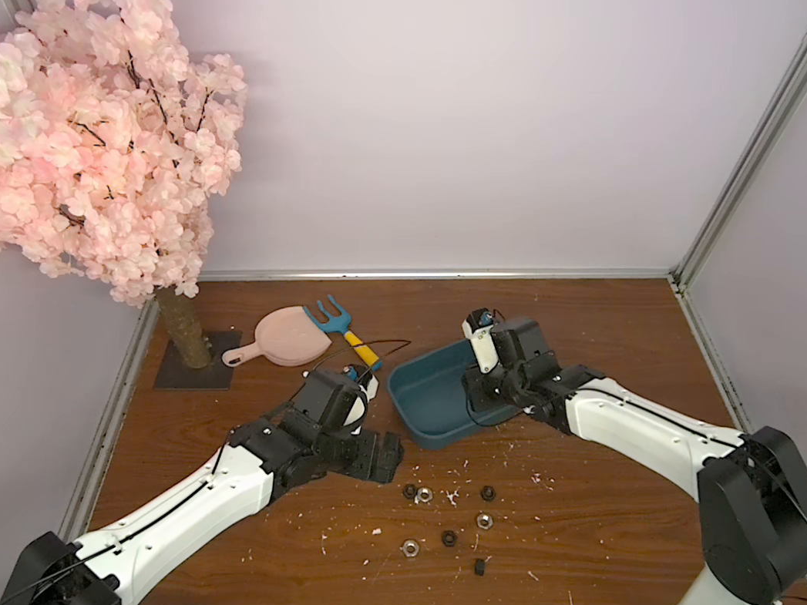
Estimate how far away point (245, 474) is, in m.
0.55
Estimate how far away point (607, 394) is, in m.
0.61
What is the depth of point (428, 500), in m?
0.90
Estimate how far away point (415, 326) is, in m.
1.15
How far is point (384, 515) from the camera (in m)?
0.90
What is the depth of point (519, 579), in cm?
83.3
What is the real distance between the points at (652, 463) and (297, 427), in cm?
37.8
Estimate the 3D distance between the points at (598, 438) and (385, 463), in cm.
27.3
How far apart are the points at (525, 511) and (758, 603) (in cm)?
44.0
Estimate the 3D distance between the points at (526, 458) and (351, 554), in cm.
33.5
